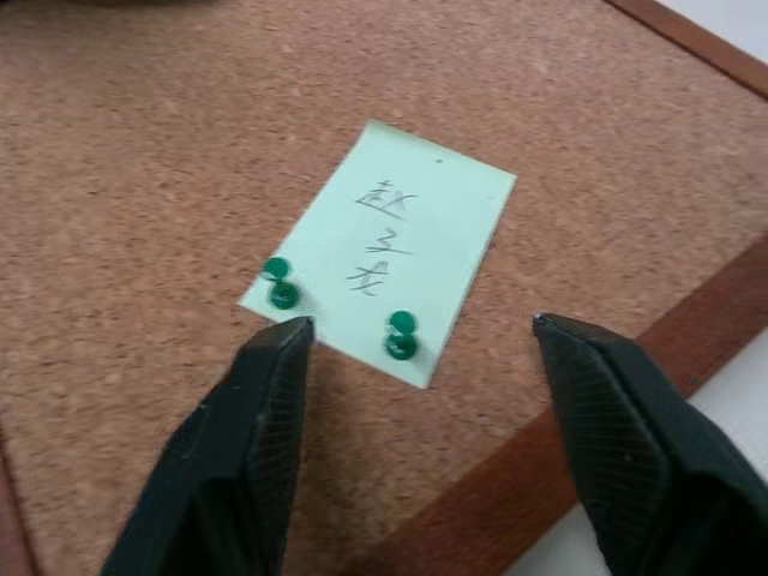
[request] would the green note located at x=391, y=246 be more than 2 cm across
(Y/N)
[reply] Y
